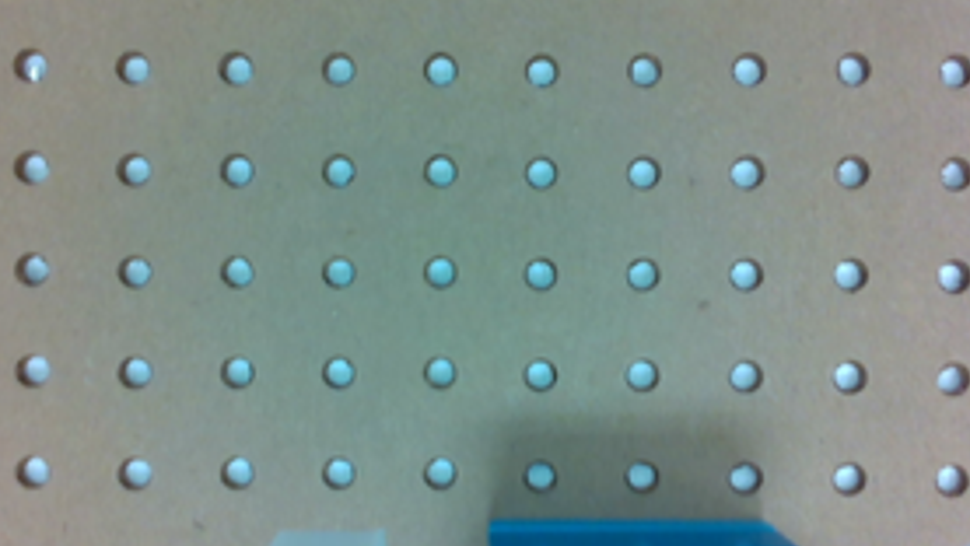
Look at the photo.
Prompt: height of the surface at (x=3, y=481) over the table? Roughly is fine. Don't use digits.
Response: Zero centimetres

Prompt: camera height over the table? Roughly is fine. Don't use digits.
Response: Twenty-six centimetres

